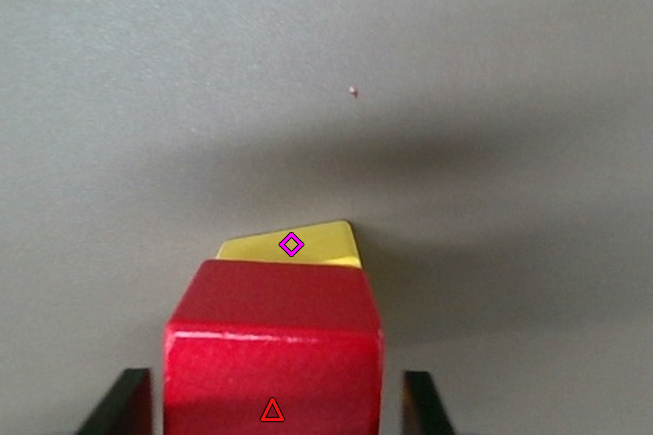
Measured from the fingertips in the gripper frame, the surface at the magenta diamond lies 0.2 cm right, 3.3 cm up and 4.9 cm forward.
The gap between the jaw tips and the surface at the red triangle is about 3.5 cm.
